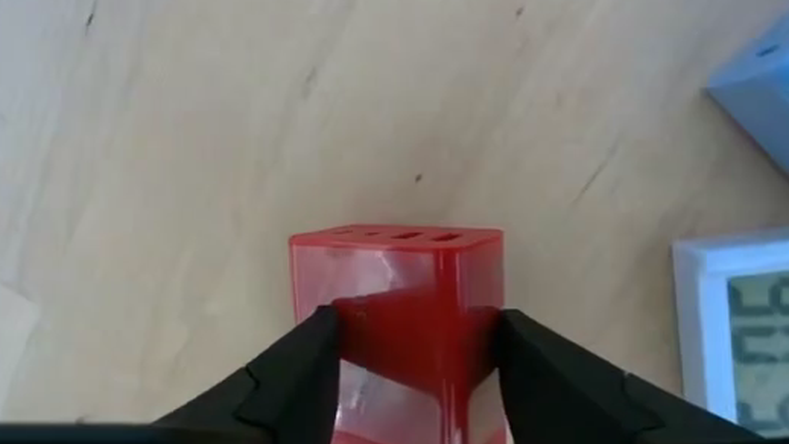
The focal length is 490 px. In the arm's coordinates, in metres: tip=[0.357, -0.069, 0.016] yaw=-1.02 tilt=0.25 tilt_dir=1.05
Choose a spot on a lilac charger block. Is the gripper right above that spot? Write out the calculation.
Lilac charger block: at (783, 85)
Spot straight below the gripper: (416, 329)
Error right in the picture ~ 0.069 m
Error up in the picture ~ 0.051 m
Picture right, in the arm's axes = (cos(yaw), sin(yaw)) = (cos(-1.02), sin(-1.02)) = (0.523, -0.852)
Picture up, in the arm's axes = (-sin(yaw), cos(yaw)) = (0.852, 0.523)
Move = error right * picture right + error up * picture up = 0.069 * (0.523, -0.852) + 0.051 * (0.852, 0.523) = (0.080, -0.032) m
New position = tip + move = (0.357, -0.069) + (0.080, -0.032) = (0.437, -0.101) m
Length of the move = sqrt(0.080**2 + (-0.032)**2) = 0.086 m
Lined up (within 0.02 m)? 0.086 >= 0.02, so no
